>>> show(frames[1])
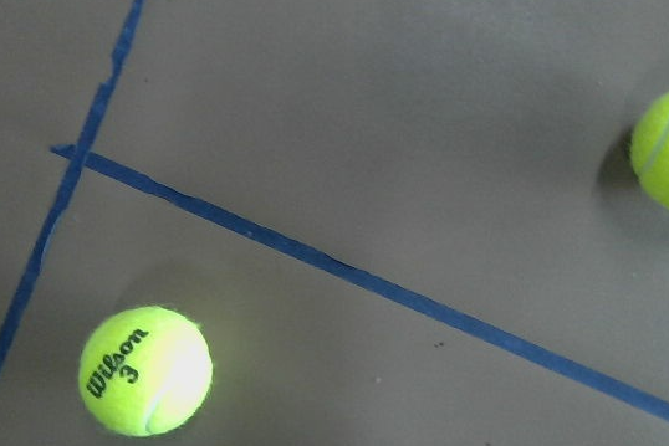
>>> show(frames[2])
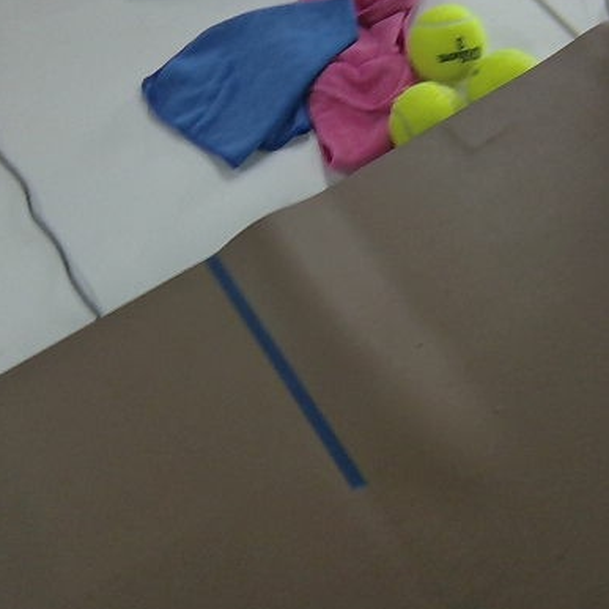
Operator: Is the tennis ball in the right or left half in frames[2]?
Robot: right
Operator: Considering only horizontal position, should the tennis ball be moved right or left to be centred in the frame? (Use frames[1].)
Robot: right
